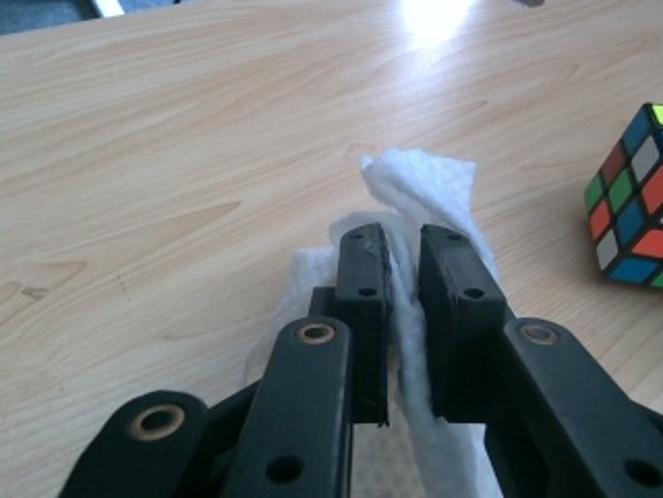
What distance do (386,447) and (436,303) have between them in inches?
3.37

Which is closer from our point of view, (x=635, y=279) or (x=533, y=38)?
(x=635, y=279)

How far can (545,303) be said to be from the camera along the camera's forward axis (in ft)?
0.66

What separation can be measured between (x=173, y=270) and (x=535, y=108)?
0.799 feet

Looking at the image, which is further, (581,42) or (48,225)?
(581,42)

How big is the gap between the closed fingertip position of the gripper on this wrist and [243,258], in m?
0.11

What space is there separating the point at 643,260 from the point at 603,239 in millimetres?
20

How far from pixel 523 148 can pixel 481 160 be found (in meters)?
0.03

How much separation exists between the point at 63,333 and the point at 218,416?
0.14m

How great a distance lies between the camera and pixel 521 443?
0.07 meters

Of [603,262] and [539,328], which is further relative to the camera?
[603,262]

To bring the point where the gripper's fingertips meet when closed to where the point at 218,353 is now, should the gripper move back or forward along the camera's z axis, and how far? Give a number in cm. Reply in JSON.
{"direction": "forward", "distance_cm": 6.7}

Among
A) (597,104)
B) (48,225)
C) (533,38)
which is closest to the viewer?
(48,225)

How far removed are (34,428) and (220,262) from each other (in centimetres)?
8.9

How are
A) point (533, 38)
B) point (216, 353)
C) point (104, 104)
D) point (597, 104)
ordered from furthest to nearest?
point (533, 38), point (597, 104), point (104, 104), point (216, 353)

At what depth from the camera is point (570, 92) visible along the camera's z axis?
30.3 centimetres

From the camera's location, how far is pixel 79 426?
16.2 centimetres

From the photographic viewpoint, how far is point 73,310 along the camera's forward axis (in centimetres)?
18.7

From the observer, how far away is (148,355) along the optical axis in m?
0.18

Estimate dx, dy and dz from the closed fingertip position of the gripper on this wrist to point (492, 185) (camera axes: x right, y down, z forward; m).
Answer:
(0.072, -0.042, 0.131)

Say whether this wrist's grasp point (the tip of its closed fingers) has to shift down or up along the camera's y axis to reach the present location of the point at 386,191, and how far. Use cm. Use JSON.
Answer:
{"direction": "up", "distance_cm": 2.5}

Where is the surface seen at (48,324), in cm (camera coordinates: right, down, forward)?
(-11.1, 3.0, 18.3)

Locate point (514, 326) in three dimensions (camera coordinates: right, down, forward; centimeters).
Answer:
(3.0, 1.3, 7.2)

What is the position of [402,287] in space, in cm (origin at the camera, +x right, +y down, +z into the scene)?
(1.7, 0.9, 10.3)

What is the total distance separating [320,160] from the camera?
0.25 m

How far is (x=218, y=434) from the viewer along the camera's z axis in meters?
0.06

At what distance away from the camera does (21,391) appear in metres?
0.17
